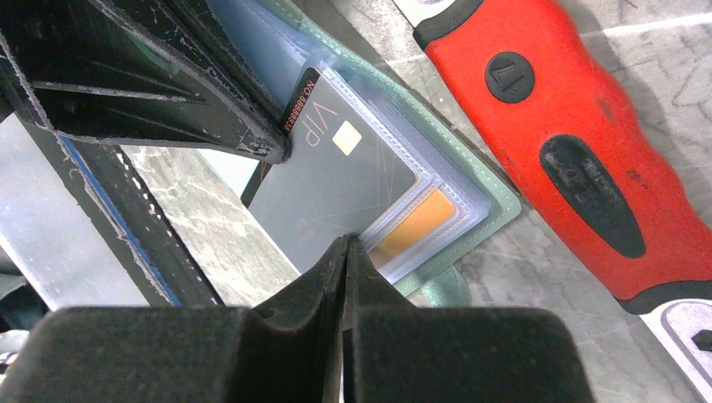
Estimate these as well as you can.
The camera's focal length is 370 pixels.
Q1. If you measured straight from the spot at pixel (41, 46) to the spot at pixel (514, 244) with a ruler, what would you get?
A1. ~16.6 cm

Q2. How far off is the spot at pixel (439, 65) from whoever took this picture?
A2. ~10.9 cm

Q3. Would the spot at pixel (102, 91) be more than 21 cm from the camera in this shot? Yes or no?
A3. no

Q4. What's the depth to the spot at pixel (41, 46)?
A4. ~10.8 cm

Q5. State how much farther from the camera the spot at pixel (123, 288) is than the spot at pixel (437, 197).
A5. ~24.4 cm

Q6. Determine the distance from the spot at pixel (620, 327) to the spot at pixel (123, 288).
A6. ~41.5 cm

